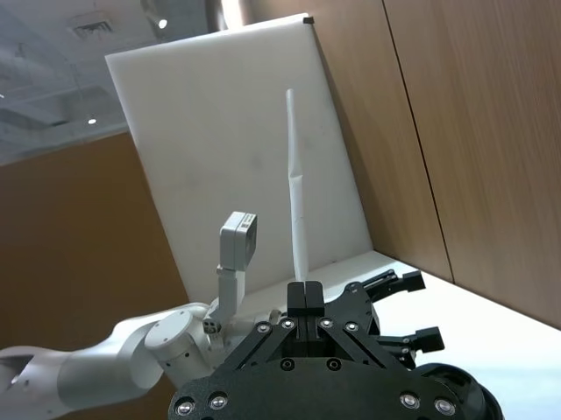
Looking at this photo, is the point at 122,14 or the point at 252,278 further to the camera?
the point at 122,14

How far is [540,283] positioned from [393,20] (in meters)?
0.471

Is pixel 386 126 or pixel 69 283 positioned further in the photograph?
pixel 69 283

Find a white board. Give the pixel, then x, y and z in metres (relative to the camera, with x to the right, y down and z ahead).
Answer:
[229, 149], at (-0.138, -0.160, 0.901)

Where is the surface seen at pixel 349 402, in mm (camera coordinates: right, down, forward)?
(19, 53, 94)

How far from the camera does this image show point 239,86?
89.2 cm

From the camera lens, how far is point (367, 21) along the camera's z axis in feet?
2.180

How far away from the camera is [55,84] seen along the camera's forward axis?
326.5 cm

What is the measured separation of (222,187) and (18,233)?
0.485 m

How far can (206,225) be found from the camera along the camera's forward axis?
0.904 metres

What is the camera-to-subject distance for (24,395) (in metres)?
0.380

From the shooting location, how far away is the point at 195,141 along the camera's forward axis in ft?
2.879

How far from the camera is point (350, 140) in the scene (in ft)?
3.069

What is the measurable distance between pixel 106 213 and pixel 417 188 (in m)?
0.720

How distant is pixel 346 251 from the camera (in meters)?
1.010

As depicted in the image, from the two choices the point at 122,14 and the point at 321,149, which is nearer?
the point at 321,149

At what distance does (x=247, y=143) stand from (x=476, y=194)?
0.569 m

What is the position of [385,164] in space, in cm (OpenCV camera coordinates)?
(23.5, -10.3, 78.4)
